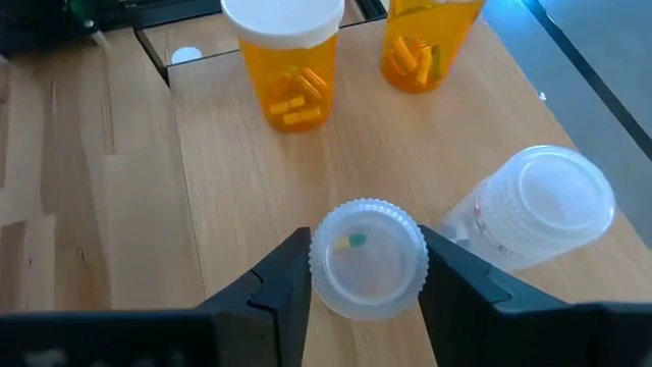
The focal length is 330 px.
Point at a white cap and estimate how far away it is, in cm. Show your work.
Position in the image: (281, 24)
Edges: (233, 24), (338, 24)
Size in the image = 338 − 233 = 105 px
True size ≈ 3.6 cm
Depth = focal length × true size ÷ size in the image = 330 × 3.6 ÷ 105 = 11.3 cm
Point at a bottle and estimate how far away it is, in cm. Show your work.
Position in the image: (537, 210)
Edges: (496, 171), (561, 253)
Size in the image = √((561 − 496)² + (253 − 171)²) = 105 px
True size ≈ 3.0 cm
Depth = focal length × true size ÷ size in the image = 330 × 3.0 ÷ 105 = 9.4 cm
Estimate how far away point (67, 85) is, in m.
0.350
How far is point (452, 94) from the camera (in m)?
0.177
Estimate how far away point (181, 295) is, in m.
0.271
